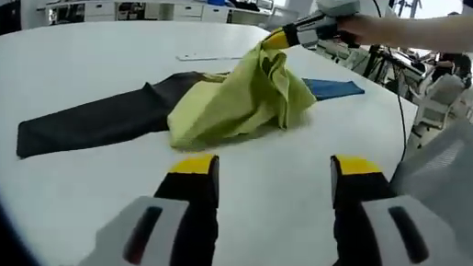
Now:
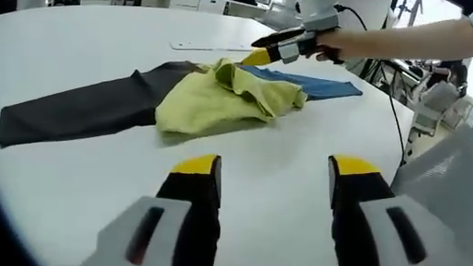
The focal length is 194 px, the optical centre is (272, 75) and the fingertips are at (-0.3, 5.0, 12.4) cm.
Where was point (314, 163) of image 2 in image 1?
[319, 166]
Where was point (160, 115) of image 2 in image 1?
[172, 122]
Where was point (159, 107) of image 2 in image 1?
[170, 114]
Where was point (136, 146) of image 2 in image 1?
[148, 152]
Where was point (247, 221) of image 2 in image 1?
[248, 222]
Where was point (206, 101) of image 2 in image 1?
[214, 107]
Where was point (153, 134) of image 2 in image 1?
[166, 140]
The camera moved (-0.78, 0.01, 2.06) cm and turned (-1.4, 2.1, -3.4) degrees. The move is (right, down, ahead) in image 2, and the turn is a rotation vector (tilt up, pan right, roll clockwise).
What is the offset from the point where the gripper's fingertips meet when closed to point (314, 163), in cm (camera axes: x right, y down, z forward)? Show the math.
Match in image 1: (319, 166)
Lens distortion: too large to triangulate
Depth by eye ≈ 27.1 cm
Right of the camera ≈ 6.5 cm
Down from the camera ≈ 13.4 cm
From the fingertips = (right, down, depth) − fingertips = (6.5, 13.4, 27.1) − (-0.3, 5.0, 12.4) = (6.8, 8.4, 14.7) cm
Would the fingertips close on that exact spot? no
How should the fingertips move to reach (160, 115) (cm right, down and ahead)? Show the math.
Match in image 1: (172, 122)
Lens distortion: too large to triangulate
Depth by eye ≈ 24.0 cm
Right of the camera ≈ -16.0 cm
Down from the camera ≈ 5.7 cm
From the fingertips = (right, down, depth) − fingertips = (-16.0, 5.7, 24.0) − (-0.3, 5.0, 12.4) = (-15.7, 0.7, 11.6) cm
Would the fingertips close on that exact spot? no
